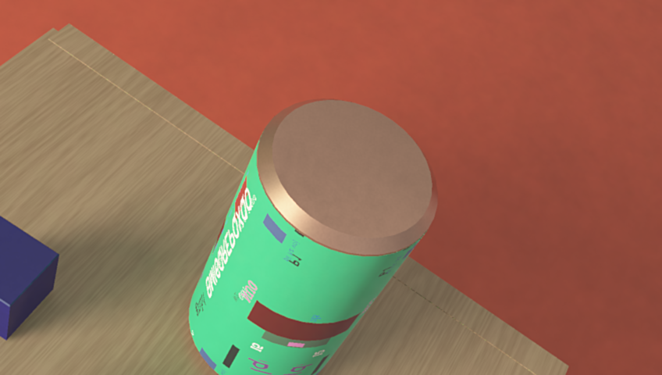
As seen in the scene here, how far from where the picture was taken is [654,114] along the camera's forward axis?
1012 mm

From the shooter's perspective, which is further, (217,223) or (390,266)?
(217,223)

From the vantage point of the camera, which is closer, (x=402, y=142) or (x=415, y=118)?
(x=402, y=142)

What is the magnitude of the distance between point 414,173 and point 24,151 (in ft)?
0.645

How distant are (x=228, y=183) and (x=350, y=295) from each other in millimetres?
143

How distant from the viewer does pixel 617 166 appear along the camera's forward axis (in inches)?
36.97

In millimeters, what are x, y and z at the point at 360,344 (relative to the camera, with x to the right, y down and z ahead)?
(13, 72, 409)

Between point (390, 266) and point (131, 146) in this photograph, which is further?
point (131, 146)

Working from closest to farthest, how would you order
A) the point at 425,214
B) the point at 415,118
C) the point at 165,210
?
the point at 425,214
the point at 165,210
the point at 415,118

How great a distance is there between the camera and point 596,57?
40.90 inches

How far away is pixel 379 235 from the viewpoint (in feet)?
0.953

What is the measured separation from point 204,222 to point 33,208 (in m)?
0.077

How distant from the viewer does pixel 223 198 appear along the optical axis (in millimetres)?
431

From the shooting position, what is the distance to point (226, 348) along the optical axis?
0.356 meters

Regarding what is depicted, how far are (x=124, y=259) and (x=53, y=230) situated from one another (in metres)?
0.033

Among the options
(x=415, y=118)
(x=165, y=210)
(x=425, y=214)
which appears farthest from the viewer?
(x=415, y=118)

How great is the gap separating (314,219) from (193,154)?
0.554 feet

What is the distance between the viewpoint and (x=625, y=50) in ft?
3.498

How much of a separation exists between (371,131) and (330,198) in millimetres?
36

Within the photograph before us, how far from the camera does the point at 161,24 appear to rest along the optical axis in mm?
842

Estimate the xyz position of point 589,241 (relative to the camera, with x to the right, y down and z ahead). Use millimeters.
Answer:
(249, 52, 860)

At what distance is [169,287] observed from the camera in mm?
393

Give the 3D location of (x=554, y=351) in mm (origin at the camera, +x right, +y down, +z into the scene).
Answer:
(193, 141, 770)
